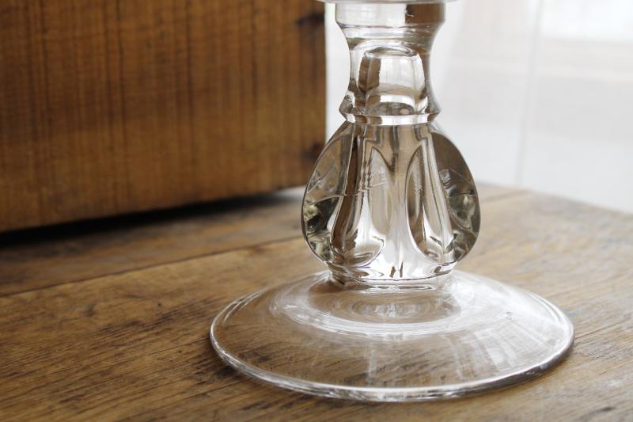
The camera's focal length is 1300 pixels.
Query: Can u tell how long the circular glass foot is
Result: 11.5 cm
